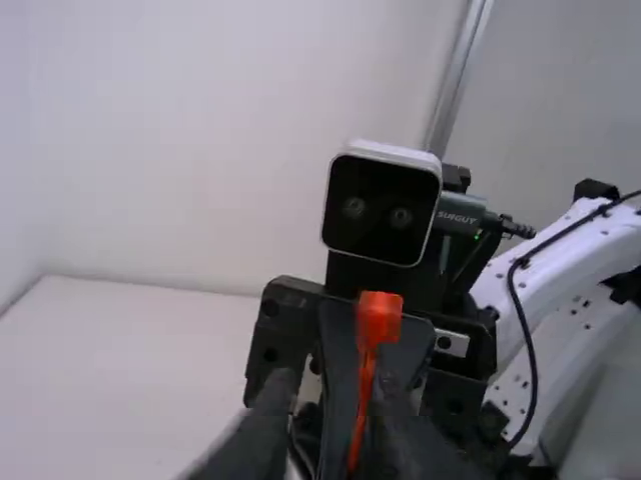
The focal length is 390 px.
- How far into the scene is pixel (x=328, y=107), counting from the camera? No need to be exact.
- Roughly 32 in.
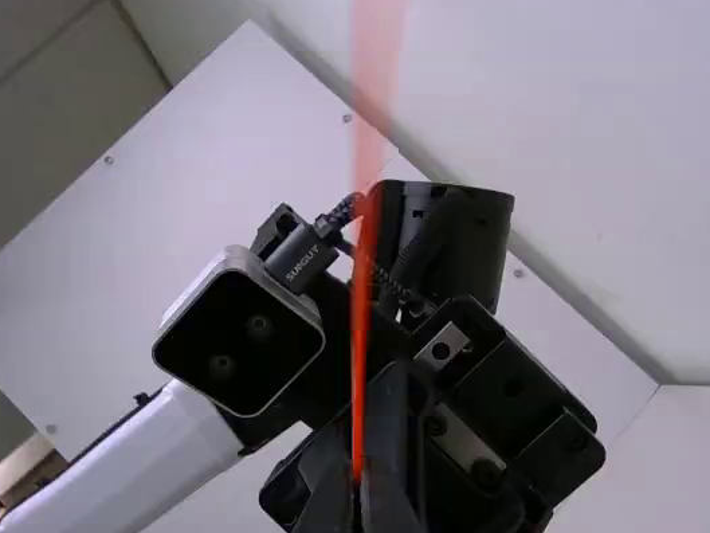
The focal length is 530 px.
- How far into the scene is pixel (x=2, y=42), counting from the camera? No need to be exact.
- Roughly 63 in.
